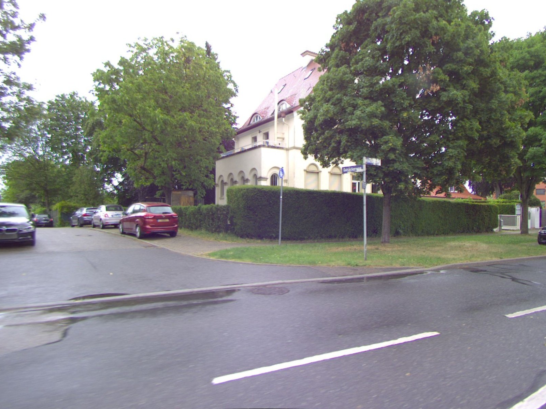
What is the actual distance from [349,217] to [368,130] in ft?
23.8

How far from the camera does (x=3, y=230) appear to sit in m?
11.0

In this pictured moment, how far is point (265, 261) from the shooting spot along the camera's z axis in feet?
31.9

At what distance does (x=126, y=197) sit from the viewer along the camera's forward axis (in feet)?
152

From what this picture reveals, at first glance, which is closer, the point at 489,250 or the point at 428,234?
the point at 489,250

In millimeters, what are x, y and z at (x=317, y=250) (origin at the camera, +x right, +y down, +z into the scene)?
(1576, 1548, 11885)

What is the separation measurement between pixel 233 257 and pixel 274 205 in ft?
18.2

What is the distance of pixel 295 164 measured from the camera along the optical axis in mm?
25603

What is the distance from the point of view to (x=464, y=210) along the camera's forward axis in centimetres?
2484

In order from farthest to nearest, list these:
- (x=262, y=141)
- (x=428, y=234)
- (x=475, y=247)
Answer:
1. (x=262, y=141)
2. (x=428, y=234)
3. (x=475, y=247)

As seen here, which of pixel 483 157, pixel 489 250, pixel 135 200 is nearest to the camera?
pixel 489 250

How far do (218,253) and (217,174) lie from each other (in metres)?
20.6

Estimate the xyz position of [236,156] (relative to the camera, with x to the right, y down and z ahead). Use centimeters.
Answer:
(-302, -382, 2781)

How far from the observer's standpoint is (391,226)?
19615mm

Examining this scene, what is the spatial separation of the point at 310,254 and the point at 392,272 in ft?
9.07

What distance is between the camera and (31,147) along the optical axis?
39422 millimetres

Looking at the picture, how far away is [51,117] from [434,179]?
605 inches

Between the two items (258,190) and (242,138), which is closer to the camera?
(258,190)

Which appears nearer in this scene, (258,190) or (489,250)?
(489,250)

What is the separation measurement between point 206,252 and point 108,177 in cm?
3611

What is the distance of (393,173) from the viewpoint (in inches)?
444

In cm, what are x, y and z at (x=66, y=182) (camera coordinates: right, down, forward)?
(-2610, -262, 4203)

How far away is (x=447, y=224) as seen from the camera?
23.2 metres
